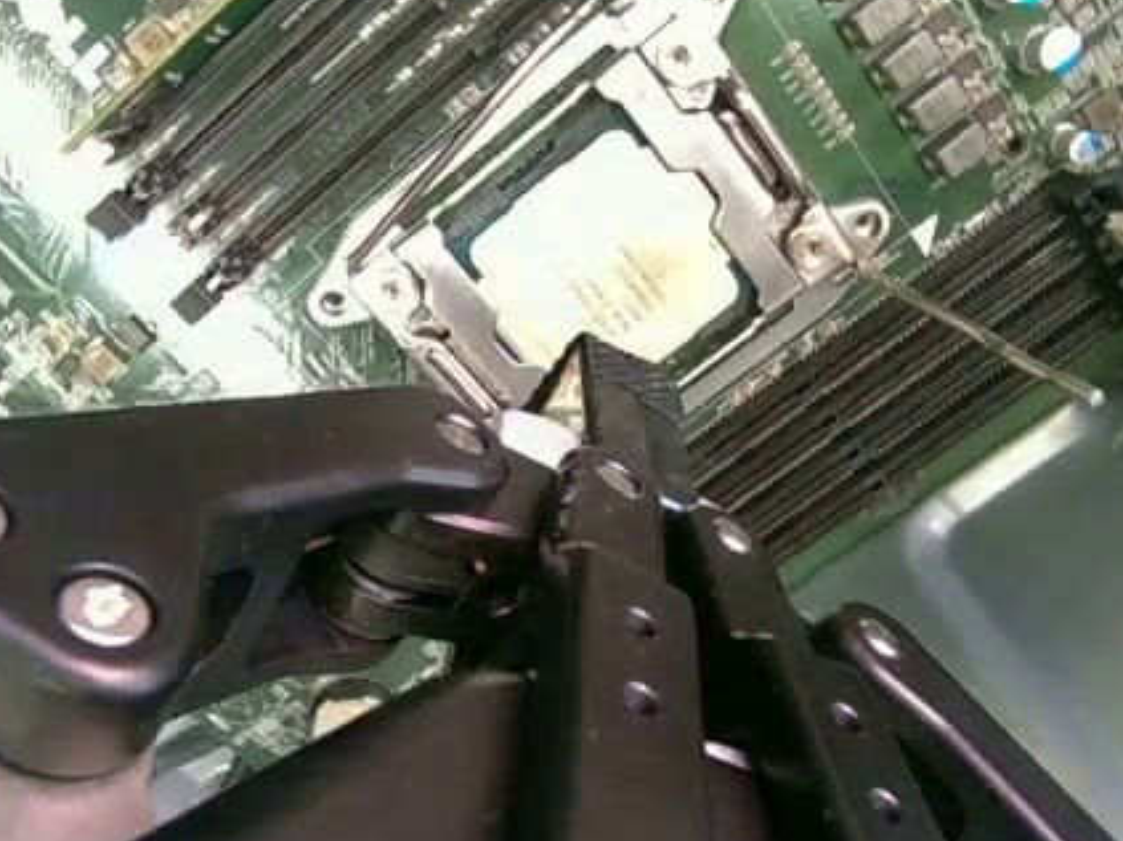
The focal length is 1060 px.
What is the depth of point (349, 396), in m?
0.112
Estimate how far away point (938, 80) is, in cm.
20.0
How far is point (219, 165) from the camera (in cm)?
19.9
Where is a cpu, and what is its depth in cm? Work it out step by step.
Location: (606, 271)
Edges: (512, 339), (707, 193)
Size in the image = sqrt((707 - 512)^2 + (339 - 193)^2) = 244 px
Actual size ≈ 4.8 cm
Distance = focal length * actual size / size in the image = 1060 * 4.8 / 244 = 20.9 cm
